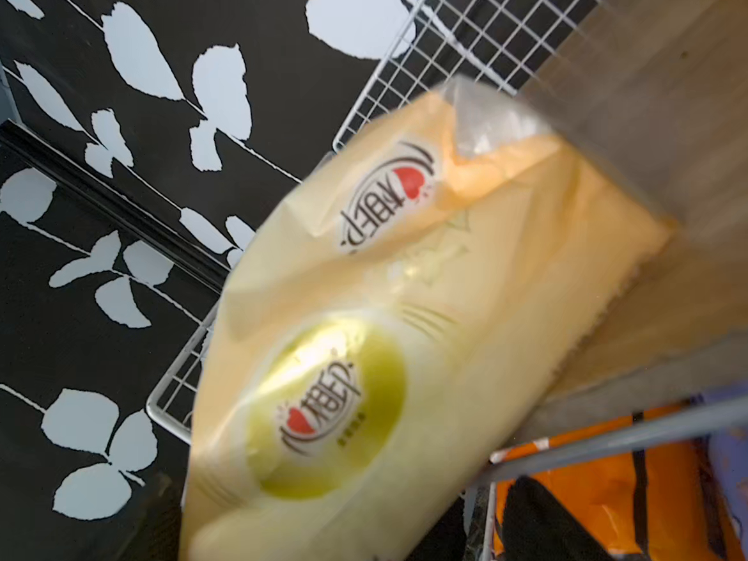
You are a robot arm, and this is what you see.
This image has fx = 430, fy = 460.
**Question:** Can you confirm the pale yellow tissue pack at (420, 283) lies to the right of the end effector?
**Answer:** Yes

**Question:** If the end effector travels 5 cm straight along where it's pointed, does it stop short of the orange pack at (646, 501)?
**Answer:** No

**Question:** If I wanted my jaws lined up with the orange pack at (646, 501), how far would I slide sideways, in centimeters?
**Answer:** 11 to the right

